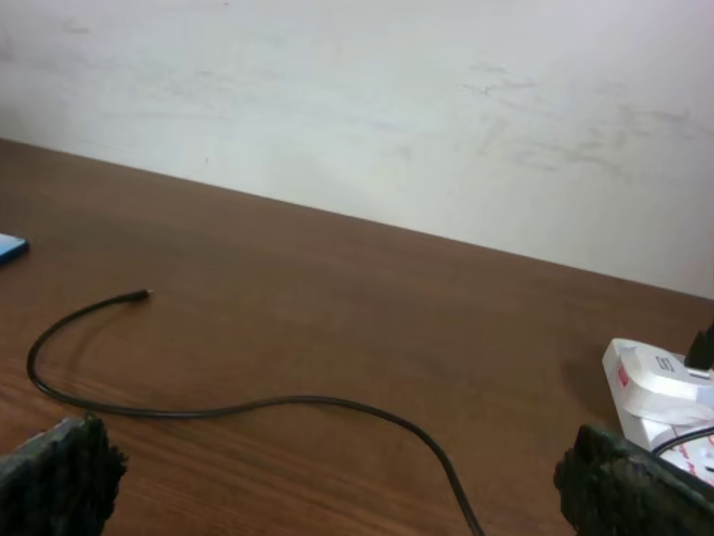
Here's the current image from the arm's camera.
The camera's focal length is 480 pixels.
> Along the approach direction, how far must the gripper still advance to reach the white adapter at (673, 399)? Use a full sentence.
Moving straight along its axis, the tool tip reaches the level of the white adapter at (673, 399) after 18.5 centimetres.
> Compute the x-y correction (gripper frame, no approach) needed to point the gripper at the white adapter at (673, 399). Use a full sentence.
To line the gripper up with the white adapter at (673, 399) in its own frame, it should move 22.0 centimetres to the right and 14.4 centimetres down.
